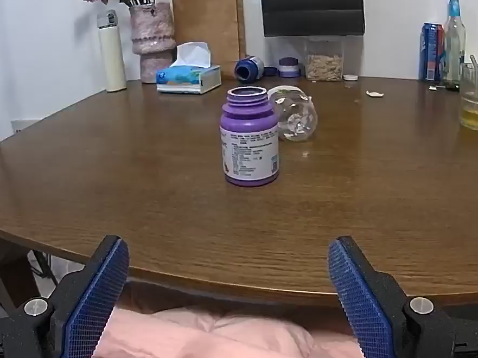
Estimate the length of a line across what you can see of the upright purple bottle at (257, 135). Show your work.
Real span ≈ 6.2 cm
Endpoints: (220, 137), (278, 135)
Apparent span = sqrt((278 - 220)^2 + (137 - 135)^2) = 58 px
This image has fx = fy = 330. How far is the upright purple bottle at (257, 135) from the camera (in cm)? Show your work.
Depth = focal length * real span / apparent span = 330 * 6.2 / 58 = 35.3 cm
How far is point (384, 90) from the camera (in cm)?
71.3
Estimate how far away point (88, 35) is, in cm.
108.1
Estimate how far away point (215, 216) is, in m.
0.32
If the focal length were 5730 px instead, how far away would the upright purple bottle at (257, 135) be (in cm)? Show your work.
Depth = focal length * real span / apparent span = 5730 * 6.2 / 58 = 612.5 cm
